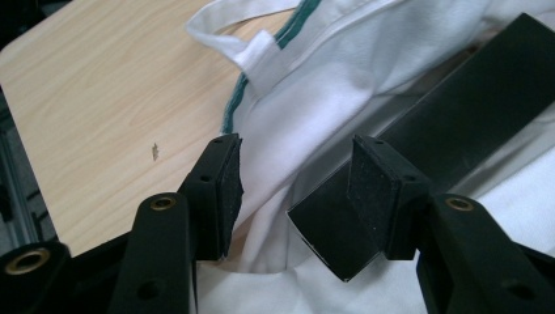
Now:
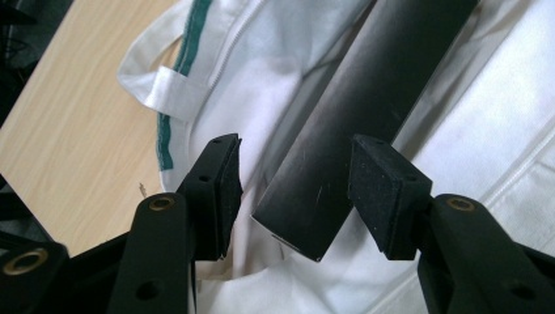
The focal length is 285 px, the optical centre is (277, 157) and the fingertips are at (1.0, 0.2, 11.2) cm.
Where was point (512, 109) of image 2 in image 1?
out of view
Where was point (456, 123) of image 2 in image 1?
[511, 190]
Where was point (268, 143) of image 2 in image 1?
[319, 147]
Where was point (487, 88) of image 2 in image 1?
[548, 168]
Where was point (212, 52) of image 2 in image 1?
[308, 39]
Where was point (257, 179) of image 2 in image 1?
[293, 179]
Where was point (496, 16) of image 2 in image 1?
out of view
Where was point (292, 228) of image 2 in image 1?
[328, 239]
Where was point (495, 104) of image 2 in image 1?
[549, 186]
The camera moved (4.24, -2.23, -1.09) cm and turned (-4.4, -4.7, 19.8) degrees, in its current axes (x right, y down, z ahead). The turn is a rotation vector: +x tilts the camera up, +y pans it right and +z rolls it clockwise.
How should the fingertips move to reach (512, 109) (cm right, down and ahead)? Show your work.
In image 1: out of view, so can't triangulate
Estimated depth ~ 15.5 cm
Right of the camera = (x - centre x) * depth / focal length = (512 - 277) * 15.5 / 285 = 12.8 cm
Down from the camera = (y - centre y) * depth / focal length = (109 - 157) * 15.5 / 285 = -2.6 cm
From the fingertips = (right, down, depth) - fingertips = (12.8, -2.6, 15.5) - (1.0, 0.2, 11.2) = (11.8, -2.8, 4.3) cm
Between the fingers? no
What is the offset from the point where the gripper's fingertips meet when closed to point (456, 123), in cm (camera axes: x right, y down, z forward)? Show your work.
In image 1: (511, 190)
Lens distortion: small
With the camera's turn undone = (511, 190) rotated by (4.4, 4.7, -19.8) degrees = (547, 78)
Disparity in x = 547 - 456 = 91 px
Pixels from centre = 547 - 277 = 270 px
Depth = (focal length * move right - pixels from centre * move ahead) / disparity = (285 * 4.24 - 270 * (-1.09)) / 91 = (1208.4 - (-294.3)) / 91 = 1502.7 / 91 = 16.5 cm
Right of the camera = (x - centre x) * depth / focal length = (456 - 277) * 16.5 / 285 = 10.4 cm
Down from the camera = (y - centre y) * depth / focal length = (123 - 157) * 16.5 / 285 = -2.0 cm
From the fingertips = (right, down, depth) - fingertips = (10.4, -2.0, 16.5) - (1.0, 0.2, 11.2) = (9.4, -2.2, 5.3) cm
Between the fingers? no
